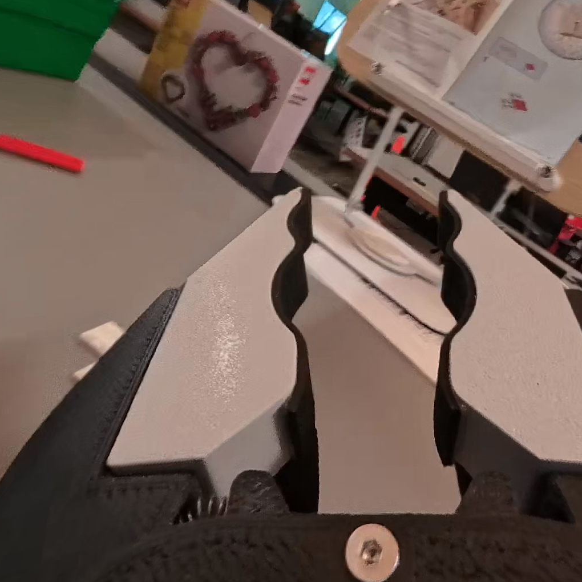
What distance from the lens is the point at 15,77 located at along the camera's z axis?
432mm

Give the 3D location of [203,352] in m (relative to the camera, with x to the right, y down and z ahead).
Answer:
(-0.013, 0.010, 0.086)

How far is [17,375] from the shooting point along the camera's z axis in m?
0.20

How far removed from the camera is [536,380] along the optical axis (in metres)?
0.07

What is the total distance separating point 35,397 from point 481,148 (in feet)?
1.21

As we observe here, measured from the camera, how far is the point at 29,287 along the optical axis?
239 mm

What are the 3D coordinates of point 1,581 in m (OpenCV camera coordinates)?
(-0.031, 0.031, 0.063)

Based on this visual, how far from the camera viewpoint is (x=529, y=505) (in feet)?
0.21

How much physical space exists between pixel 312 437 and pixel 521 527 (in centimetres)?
18.5

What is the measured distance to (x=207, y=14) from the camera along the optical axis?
503 mm

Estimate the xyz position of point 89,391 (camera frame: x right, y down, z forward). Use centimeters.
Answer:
(-3.0, 1.5, 8.3)

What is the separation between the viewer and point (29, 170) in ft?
1.05

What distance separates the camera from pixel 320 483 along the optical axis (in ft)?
0.71

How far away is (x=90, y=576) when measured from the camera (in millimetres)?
61
